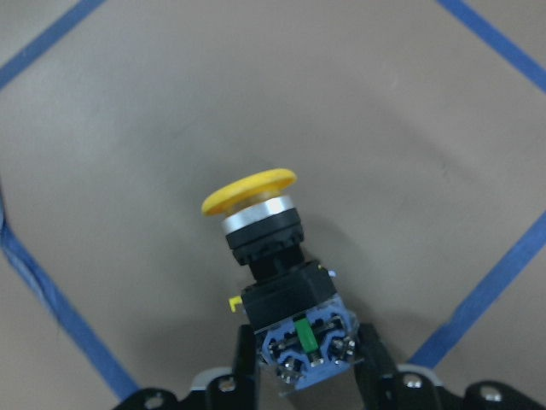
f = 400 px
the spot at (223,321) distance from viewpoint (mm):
180
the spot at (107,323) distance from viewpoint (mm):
180
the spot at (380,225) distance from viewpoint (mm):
186
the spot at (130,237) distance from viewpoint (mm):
187
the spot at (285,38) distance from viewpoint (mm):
203
